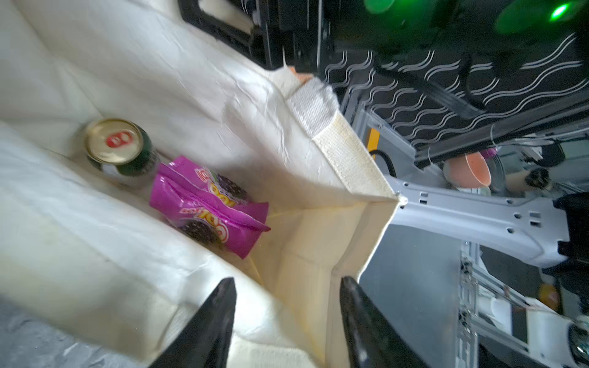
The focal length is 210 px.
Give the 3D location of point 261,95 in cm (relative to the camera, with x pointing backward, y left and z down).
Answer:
(-18.3, 2.5, -6.4)

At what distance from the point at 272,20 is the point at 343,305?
13.2 centimetres

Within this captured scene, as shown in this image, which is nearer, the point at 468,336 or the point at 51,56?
the point at 51,56

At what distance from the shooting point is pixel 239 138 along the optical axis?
251mm

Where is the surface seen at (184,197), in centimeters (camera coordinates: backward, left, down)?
(-22.3, 11.4, 2.5)

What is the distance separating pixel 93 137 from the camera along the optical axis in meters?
0.23

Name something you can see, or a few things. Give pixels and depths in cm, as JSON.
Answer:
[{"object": "purple snack packet", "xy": [207, 204], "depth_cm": 22.9}, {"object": "green can", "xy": [117, 149], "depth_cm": 23.8}]

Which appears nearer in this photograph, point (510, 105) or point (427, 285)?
point (510, 105)

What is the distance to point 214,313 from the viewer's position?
0.07m

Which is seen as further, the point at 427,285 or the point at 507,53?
the point at 427,285

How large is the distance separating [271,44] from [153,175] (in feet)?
0.87

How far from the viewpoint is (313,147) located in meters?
0.17

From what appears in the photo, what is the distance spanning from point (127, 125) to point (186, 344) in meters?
0.27

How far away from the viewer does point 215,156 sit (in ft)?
0.97

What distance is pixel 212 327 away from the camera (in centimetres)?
6.9

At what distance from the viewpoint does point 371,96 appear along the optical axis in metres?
0.54

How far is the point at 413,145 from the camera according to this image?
611 mm

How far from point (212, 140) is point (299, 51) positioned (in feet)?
0.67
